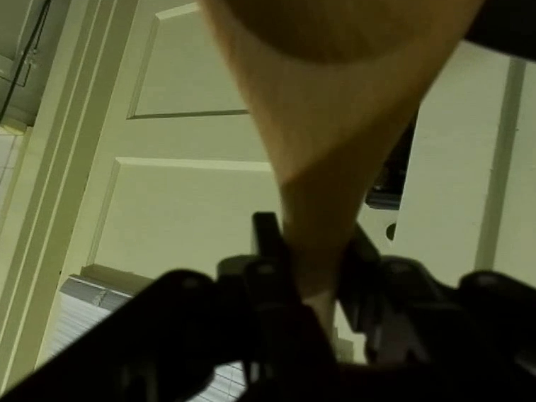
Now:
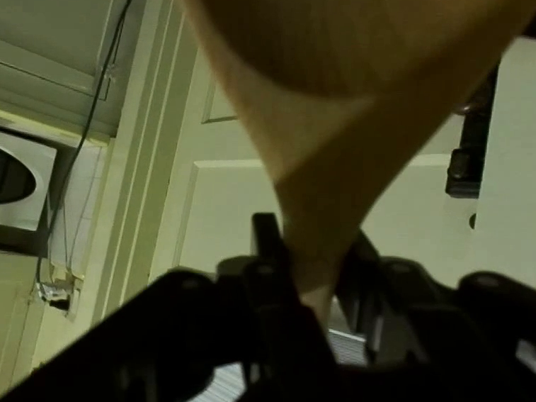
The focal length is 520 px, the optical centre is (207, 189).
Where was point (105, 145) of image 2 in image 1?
[20, 134]
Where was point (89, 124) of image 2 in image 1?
[4, 110]
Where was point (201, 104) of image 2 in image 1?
[127, 99]
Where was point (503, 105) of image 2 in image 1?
[425, 123]
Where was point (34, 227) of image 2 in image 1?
out of view
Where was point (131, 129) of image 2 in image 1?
[50, 119]
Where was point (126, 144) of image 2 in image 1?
[44, 135]
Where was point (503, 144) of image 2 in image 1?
[423, 159]
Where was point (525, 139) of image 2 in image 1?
[444, 156]
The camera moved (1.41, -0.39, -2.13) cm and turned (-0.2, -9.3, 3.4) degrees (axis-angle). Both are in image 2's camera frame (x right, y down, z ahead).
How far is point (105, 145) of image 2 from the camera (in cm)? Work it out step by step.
Same point in image 1: (20, 134)
Lens distortion: small
With the camera's turn undone = (20, 134) rotated by (0.2, 9.3, -3.4) degrees = (108, 143)
Parallax in x = 108 - 105 = 3 px, too small to triangulate
Depth by eye ~ 138.8 cm
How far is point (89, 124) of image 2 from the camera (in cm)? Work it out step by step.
Same point in image 1: (4, 110)
Lens distortion: small
With the camera's turn undone = (4, 110) rotated by (0.2, 9.3, -3.4) degrees = (92, 121)
Parallax in x = 92 - 89 = 3 px, too small to triangulate
Depth by eye ~ 134.9 cm
